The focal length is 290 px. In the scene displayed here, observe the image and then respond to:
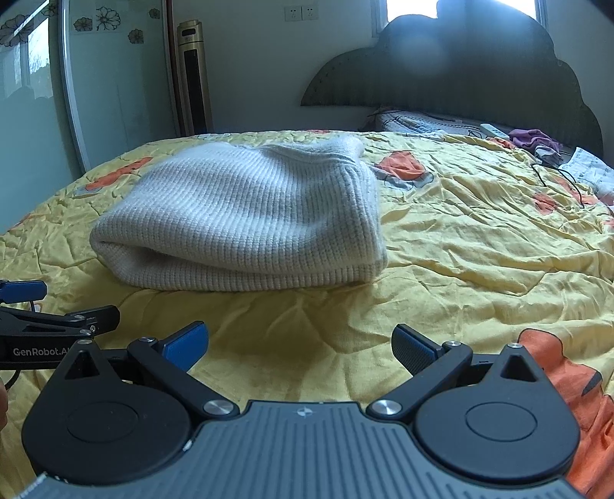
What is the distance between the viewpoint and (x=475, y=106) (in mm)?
1151

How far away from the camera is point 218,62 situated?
1.211 m

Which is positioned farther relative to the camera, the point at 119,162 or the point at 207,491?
the point at 119,162

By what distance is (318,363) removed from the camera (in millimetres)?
164

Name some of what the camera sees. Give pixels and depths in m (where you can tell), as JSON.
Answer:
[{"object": "black cable", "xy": [581, 194]}, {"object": "bedspread", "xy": [480, 250], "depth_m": 0.240}]

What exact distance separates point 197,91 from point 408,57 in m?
1.056

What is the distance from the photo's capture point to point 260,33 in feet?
3.681

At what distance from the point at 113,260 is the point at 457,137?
0.798m

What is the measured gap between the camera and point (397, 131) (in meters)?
0.882

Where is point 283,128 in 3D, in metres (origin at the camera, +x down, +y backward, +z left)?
(-0.688, -1.408, 0.111)

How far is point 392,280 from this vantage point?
0.712 ft

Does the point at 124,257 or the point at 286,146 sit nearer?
the point at 124,257

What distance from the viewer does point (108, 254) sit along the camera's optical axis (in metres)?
0.201

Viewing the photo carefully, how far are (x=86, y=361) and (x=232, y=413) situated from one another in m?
0.056

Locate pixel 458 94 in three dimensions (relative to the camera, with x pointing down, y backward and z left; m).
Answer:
(-0.846, -1.140, -0.799)

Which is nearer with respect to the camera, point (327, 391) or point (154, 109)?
point (327, 391)

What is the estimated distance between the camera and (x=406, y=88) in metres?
1.194

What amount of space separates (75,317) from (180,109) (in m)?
1.654
